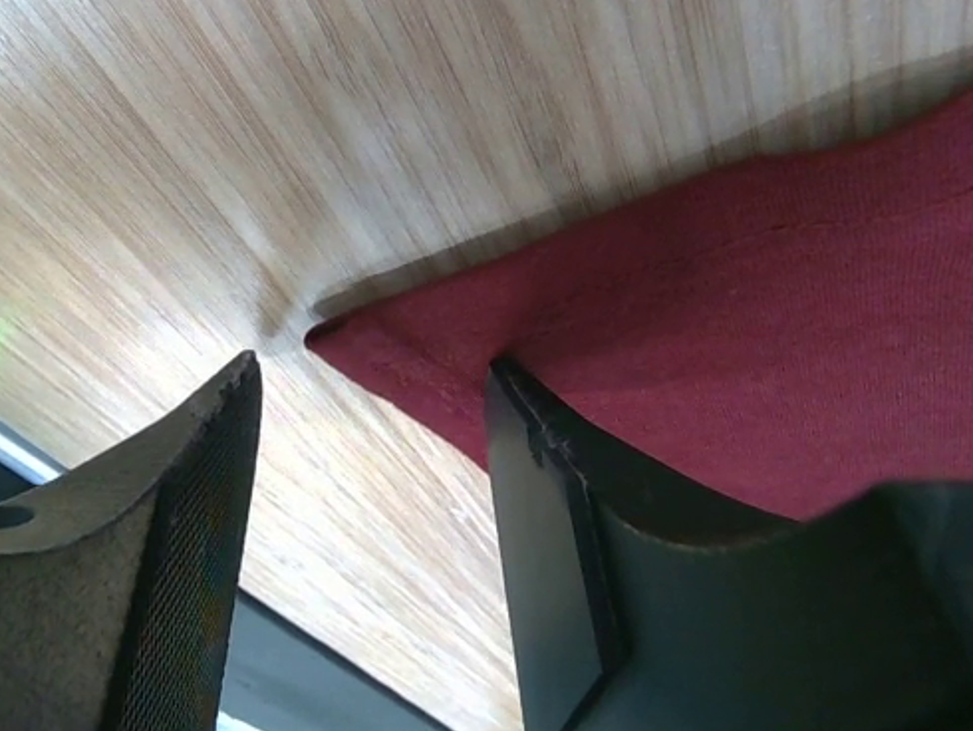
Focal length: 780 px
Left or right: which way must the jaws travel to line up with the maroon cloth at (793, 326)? Right for the maroon cloth at (793, 326).
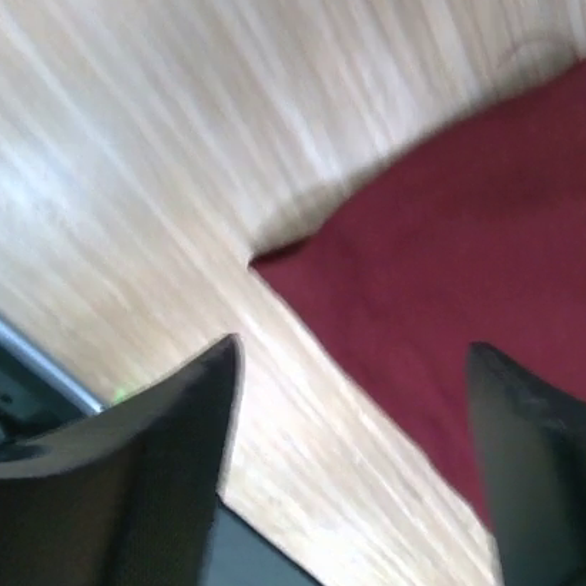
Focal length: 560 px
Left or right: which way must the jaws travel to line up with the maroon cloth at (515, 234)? Right for the maroon cloth at (515, 234).
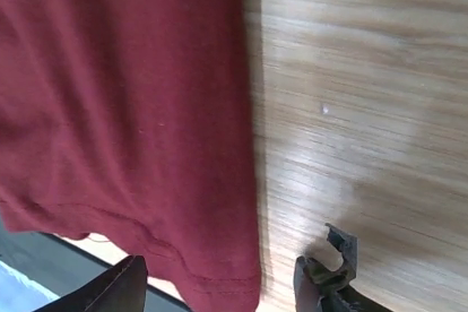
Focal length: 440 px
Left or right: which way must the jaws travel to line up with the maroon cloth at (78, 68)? Left for the maroon cloth at (78, 68).
